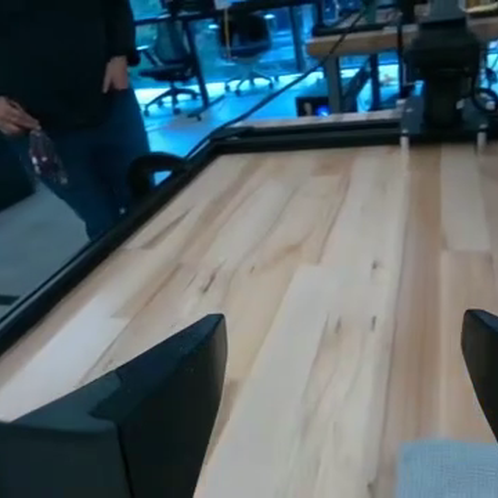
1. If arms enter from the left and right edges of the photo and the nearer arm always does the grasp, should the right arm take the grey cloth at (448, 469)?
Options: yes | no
yes
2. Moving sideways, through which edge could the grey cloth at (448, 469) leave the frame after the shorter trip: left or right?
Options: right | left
right
